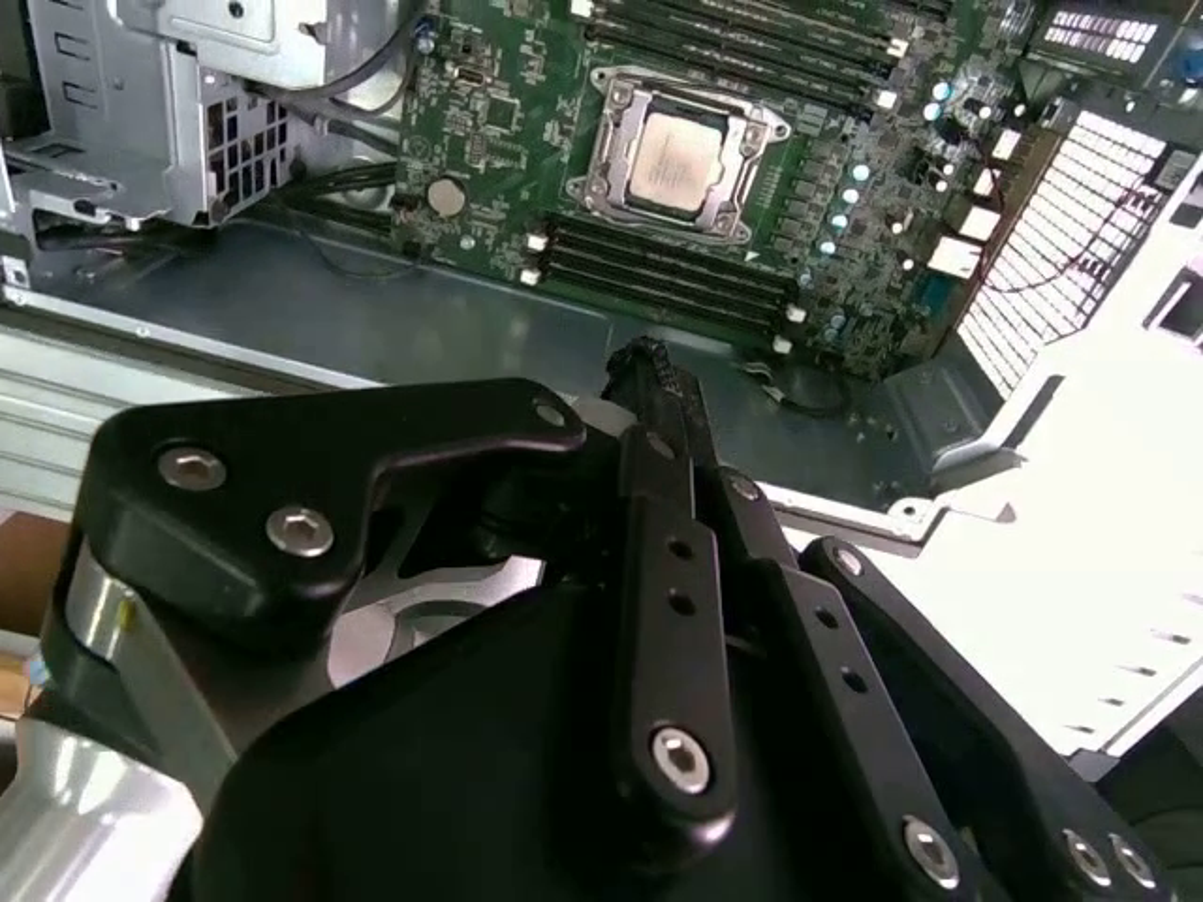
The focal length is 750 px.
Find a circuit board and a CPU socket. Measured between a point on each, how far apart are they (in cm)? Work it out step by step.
Circuit board: at (734, 170), depth ≈ 38.2 cm
CPU socket: at (679, 149), depth ≈ 37.8 cm
Gap across the image ≈ 3.0 cm
Depth gap = 38.2 - 37.8 = 0.4 cm
Distance = √(gap across the image² + depth gap²) = √(3.0² + 0.4²) = 3.0 cm
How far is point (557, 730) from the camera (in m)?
0.072
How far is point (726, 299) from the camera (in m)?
0.426
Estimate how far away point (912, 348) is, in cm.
40.8
